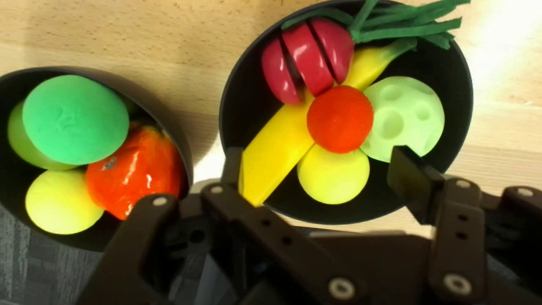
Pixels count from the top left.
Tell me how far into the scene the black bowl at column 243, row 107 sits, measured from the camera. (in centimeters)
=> 24
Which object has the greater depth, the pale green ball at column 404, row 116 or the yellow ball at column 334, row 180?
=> yellow ball
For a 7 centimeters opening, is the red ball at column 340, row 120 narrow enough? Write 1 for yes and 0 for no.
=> 1
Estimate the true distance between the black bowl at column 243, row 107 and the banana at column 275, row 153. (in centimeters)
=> 5
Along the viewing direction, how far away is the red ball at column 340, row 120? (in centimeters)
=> 20
